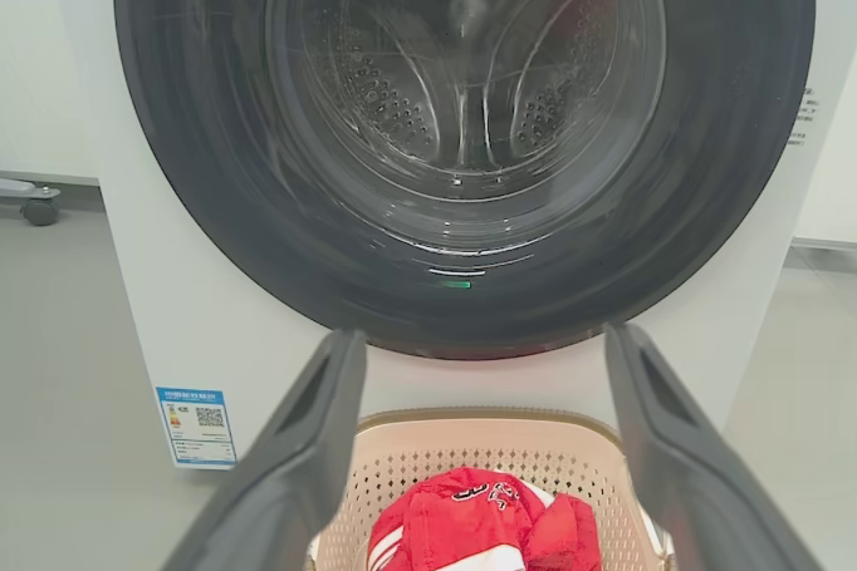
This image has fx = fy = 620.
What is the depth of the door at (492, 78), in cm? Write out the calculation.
Actual size ~ 48.6 cm
Opposite edges: (126, 78), (806, 78)
Size in pixels = 806 - 126 = 680 px
Depth = focal length * actual size / size in pixels = 620 * 48.6 / 680 = 44.3 cm
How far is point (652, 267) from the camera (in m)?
0.50
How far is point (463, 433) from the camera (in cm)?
59.5
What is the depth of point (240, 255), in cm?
50.4
